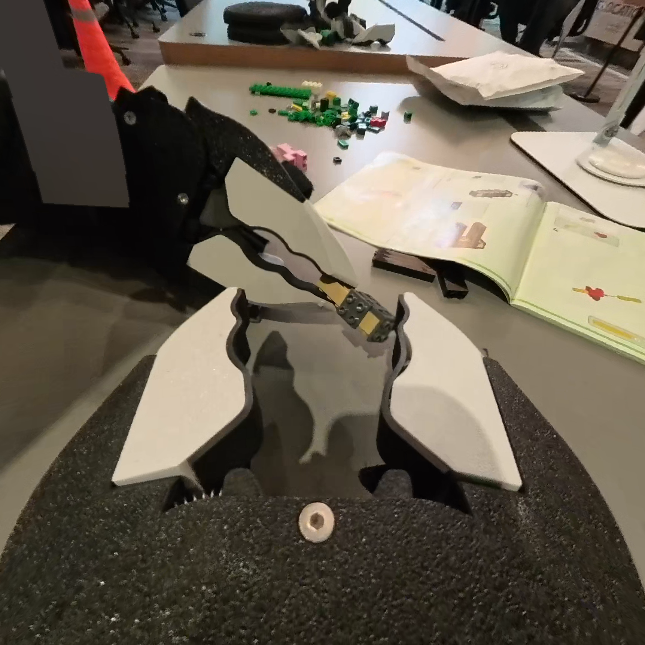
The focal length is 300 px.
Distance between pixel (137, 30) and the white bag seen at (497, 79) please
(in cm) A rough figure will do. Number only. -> 463
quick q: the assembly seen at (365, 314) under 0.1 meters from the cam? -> no
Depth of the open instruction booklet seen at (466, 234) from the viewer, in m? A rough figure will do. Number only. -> 0.25
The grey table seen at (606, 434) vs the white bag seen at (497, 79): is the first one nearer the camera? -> yes
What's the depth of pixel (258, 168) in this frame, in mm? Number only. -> 151
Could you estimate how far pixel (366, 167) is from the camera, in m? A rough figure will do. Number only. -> 0.34
